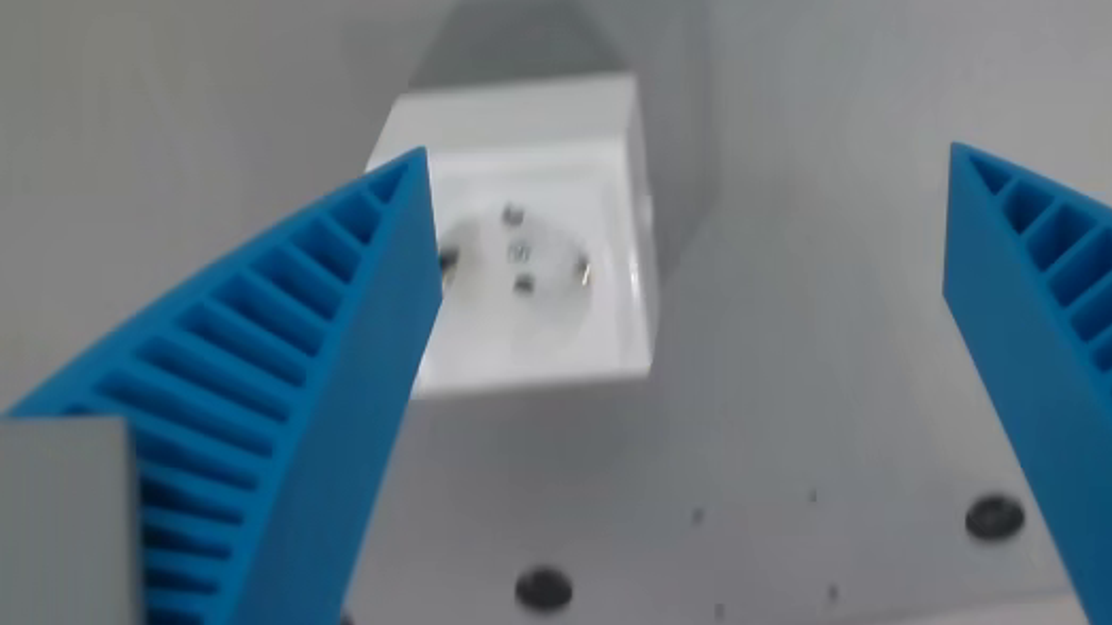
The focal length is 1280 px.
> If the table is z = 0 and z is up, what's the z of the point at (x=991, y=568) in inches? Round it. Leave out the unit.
0
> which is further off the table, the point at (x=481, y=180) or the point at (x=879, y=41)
point at (x=481, y=180)
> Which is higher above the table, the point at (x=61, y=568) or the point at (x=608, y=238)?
point at (x=61, y=568)
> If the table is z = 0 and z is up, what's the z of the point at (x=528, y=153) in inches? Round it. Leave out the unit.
2
